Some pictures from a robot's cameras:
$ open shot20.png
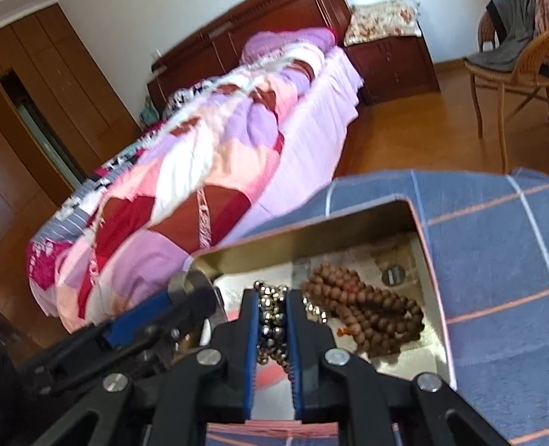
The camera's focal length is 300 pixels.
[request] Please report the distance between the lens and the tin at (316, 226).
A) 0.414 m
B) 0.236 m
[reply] B
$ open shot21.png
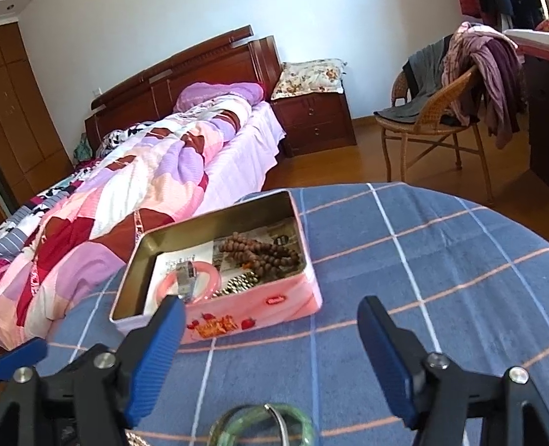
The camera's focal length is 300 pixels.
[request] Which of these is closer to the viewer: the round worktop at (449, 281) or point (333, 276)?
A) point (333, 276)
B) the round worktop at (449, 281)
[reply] B
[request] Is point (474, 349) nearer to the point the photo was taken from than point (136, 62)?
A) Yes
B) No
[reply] A
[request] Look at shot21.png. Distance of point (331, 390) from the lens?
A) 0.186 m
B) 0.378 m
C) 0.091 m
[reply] A
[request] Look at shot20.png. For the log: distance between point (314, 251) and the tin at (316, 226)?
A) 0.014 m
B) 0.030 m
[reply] B
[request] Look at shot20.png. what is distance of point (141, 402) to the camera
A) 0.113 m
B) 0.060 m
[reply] B
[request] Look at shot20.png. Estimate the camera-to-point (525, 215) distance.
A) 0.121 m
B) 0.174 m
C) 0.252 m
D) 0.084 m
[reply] B
